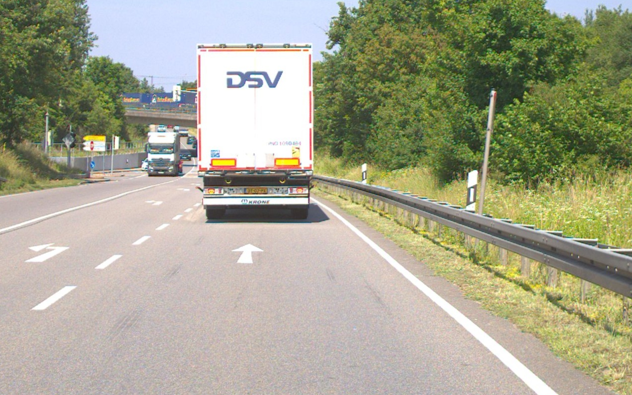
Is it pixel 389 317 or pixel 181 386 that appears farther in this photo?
pixel 389 317

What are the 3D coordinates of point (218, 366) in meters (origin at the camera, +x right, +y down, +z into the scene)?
(-0.69, 1.18, 12.15)

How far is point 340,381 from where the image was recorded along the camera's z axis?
1129 cm

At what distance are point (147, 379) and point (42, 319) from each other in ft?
13.7

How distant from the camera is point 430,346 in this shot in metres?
13.3

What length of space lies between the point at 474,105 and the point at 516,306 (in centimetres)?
3881

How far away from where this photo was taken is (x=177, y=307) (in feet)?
55.4

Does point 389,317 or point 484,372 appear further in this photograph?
point 389,317

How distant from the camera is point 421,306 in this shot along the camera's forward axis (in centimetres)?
1693

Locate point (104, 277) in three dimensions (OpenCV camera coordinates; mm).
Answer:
(-2508, 940, 20373)

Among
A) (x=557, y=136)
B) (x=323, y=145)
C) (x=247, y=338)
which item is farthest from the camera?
(x=557, y=136)

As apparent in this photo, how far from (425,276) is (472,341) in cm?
719

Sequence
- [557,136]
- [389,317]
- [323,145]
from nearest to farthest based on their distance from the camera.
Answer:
[389,317], [323,145], [557,136]

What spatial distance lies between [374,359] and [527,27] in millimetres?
41758

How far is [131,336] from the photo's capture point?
1414cm

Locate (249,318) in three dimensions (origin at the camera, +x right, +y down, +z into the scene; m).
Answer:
(-0.61, 1.09, 15.65)

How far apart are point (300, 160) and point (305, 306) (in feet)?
66.9

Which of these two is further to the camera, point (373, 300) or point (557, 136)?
point (557, 136)

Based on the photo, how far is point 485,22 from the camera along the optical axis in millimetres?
53373

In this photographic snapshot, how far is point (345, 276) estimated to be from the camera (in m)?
20.9

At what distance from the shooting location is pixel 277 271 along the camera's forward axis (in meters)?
21.8

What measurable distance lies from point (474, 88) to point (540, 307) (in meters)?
40.2

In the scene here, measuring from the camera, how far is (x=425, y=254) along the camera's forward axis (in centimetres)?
2571
